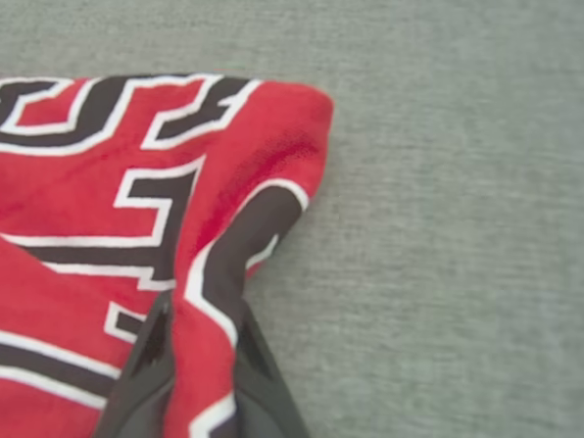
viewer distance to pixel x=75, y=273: 101 mm.
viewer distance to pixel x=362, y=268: 112 mm.
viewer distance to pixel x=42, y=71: 139 mm.
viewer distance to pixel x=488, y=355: 102 mm.
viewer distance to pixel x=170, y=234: 105 mm.
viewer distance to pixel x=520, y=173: 127 mm.
